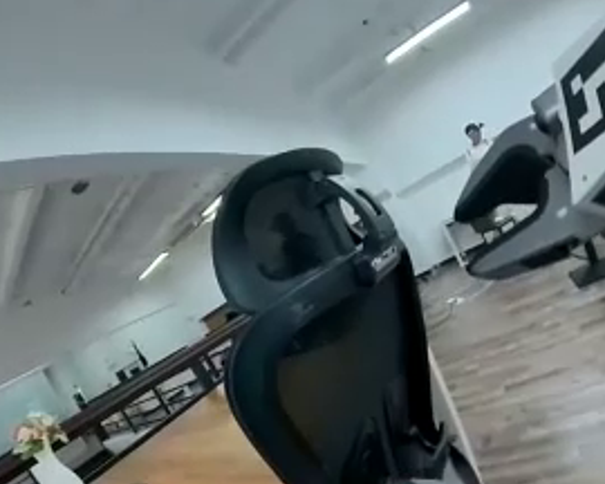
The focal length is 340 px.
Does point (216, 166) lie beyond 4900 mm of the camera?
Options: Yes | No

No

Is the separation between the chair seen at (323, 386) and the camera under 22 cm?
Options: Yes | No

No

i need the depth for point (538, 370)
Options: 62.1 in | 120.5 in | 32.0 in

62.1 in

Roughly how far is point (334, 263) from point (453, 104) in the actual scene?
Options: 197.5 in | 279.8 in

197.5 in

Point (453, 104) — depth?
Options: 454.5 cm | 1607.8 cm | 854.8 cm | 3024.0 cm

454.5 cm

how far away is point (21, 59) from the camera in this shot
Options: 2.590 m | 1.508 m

1.508 m

